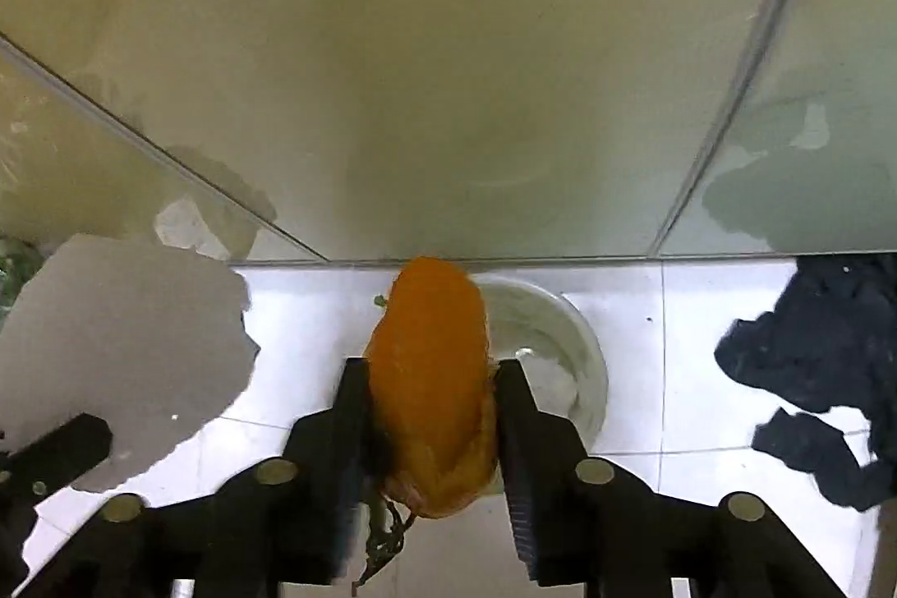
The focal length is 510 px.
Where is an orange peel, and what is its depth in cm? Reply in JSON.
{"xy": [434, 366], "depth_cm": 10.4}
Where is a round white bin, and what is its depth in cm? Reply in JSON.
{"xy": [568, 356], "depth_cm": 44.1}
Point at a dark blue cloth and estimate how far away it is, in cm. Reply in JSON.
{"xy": [825, 356], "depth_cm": 40.6}
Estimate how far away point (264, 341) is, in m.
0.60
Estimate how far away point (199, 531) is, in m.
0.06
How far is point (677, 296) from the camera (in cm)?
48.6
